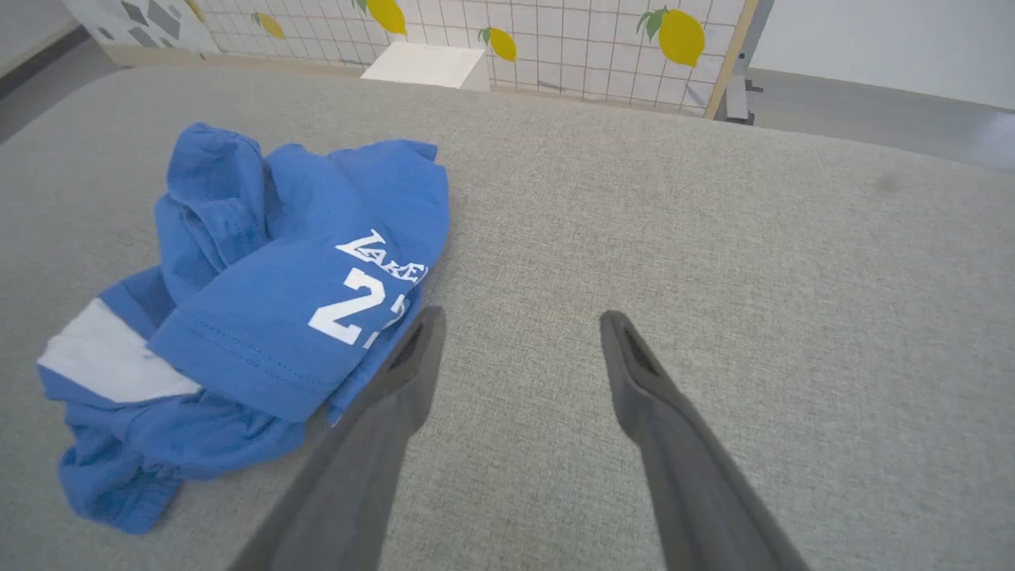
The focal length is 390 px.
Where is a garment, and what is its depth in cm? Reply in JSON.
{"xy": [262, 317], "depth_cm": 15.8}
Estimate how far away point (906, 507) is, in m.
0.16
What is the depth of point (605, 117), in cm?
32.0
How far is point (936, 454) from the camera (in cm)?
16.8
